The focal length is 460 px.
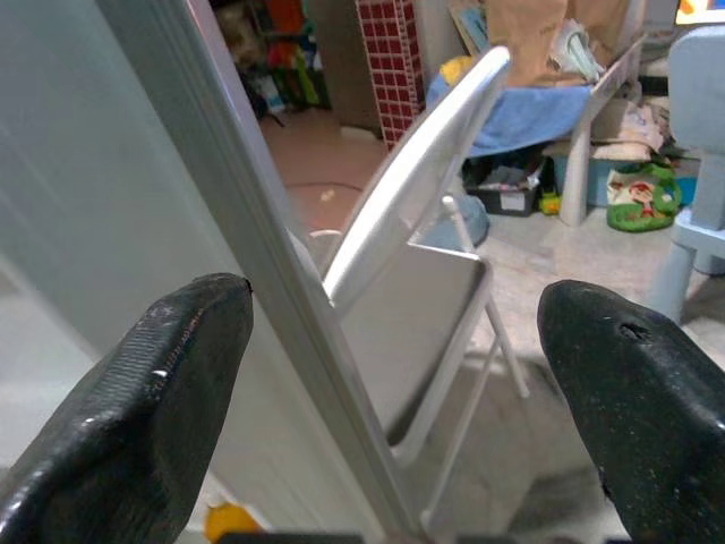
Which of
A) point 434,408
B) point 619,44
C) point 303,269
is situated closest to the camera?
point 303,269

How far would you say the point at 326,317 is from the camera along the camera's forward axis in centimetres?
33.1

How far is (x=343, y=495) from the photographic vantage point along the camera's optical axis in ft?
1.471

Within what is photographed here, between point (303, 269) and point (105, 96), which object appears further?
point (303, 269)

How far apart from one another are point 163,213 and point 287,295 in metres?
0.096

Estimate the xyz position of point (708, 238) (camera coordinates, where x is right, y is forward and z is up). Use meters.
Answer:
(0.645, 0.858, 0.063)

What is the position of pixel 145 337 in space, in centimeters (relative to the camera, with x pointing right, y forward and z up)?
(-3.2, 6.7, -1.0)

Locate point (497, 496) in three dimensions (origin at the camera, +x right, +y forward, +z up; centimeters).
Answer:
(24.9, 85.7, -42.0)

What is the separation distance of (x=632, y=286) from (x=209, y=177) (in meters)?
1.190

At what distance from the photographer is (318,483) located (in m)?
0.414

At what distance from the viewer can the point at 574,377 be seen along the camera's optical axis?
8.8 cm

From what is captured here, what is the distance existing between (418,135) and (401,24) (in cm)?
113.6

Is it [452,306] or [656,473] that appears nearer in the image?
[656,473]

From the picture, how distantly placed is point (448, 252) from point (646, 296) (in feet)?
1.870

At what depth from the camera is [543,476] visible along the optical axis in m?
0.864

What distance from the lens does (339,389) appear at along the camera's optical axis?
37.2 centimetres

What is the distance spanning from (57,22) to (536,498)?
3.087ft

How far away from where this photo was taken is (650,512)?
0.222 ft

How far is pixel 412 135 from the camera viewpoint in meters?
0.357

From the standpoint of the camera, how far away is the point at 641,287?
1144 millimetres

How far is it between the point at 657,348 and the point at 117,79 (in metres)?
0.220

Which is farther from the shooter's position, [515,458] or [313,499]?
[515,458]

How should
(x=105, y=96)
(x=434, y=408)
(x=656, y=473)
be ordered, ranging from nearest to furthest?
(x=656, y=473)
(x=105, y=96)
(x=434, y=408)
